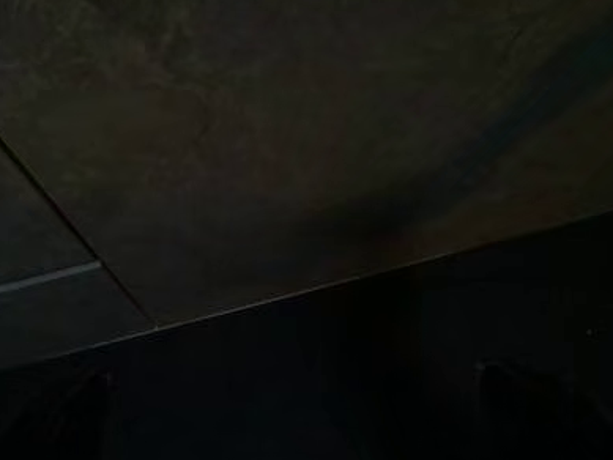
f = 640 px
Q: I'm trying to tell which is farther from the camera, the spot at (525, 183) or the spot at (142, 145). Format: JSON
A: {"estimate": "spot at (525, 183)"}
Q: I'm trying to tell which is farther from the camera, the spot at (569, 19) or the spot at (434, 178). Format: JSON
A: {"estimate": "spot at (434, 178)"}
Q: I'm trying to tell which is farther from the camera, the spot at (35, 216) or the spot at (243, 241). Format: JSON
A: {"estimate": "spot at (243, 241)"}
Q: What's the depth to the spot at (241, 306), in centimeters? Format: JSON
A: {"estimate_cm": 69.2}
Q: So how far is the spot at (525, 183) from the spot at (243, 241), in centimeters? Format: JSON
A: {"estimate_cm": 23.9}
